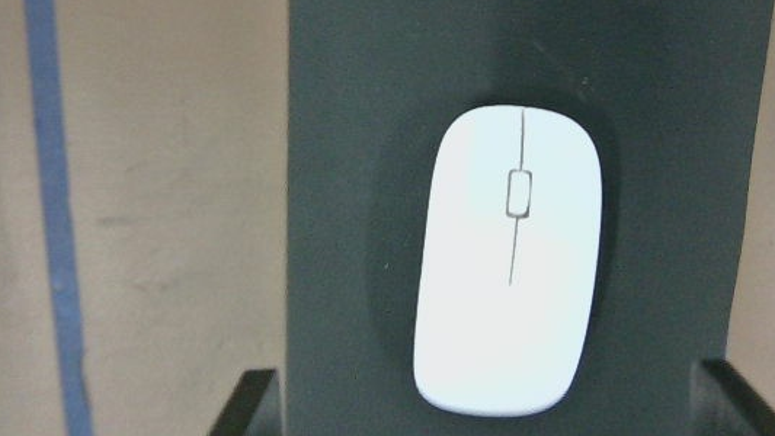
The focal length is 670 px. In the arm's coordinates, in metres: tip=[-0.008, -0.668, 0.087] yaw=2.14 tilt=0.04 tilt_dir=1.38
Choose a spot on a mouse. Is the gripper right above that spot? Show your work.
Mouse: pixel (511, 244)
Spot straight below the gripper: (464, 292)
Gap right in the picture ≈ 0.015 m
Gap up in the picture ≈ 0.016 m
Picture right, in the arm's axes = (cos(yaw), sin(yaw)) = (cos(2.14), sin(2.14)) = (-0.539, 0.842)
Picture up, in the arm's axes = (-sin(yaw), cos(yaw)) = (-0.842, -0.539)
Move = gap right × picture right + gap up × picture up = 0.015 × (-0.539, 0.842) + 0.016 × (-0.842, -0.539) = (-0.022, 0.004) m
Target = tip + move = (-0.008, -0.668) + (-0.022, 0.004) = (-0.030, -0.664) m
Length of the move = √((-0.022)² + 0.004²) = 0.022 m
Lined up (within 0.02 m)? 0.022 ≥ 0.02, so no
